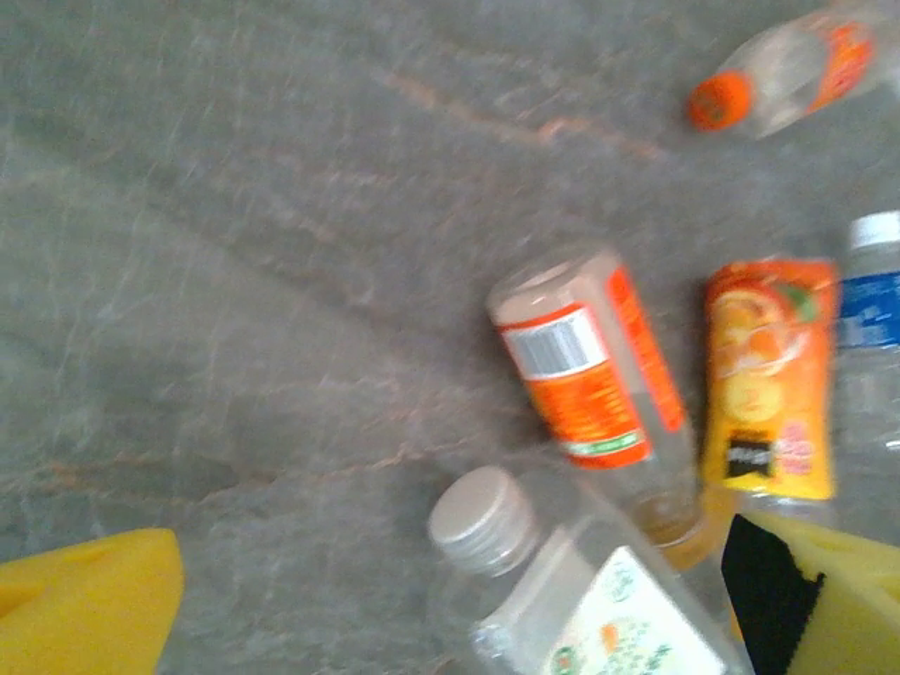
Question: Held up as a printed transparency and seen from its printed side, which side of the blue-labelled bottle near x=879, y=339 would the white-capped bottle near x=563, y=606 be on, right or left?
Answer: left

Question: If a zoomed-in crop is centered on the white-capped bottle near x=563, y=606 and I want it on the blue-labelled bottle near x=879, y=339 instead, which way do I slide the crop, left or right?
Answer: right

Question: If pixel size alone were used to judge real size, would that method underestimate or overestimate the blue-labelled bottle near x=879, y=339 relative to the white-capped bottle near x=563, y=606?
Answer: underestimate

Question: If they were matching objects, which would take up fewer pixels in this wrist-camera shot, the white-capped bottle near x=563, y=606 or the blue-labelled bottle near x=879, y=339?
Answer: the blue-labelled bottle

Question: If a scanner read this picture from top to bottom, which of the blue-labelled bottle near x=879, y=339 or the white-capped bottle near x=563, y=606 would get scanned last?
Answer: the white-capped bottle

